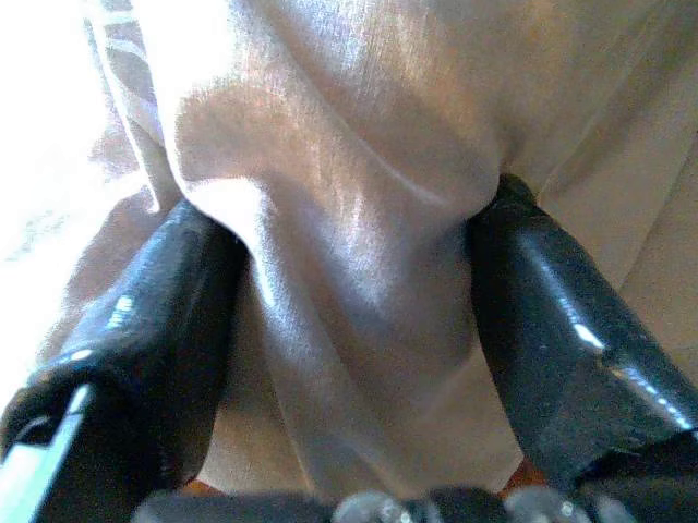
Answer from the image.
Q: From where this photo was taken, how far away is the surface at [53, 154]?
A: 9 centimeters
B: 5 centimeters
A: A
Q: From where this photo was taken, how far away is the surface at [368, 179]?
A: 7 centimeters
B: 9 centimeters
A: A
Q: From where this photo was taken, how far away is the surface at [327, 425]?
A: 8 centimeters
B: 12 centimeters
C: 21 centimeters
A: A
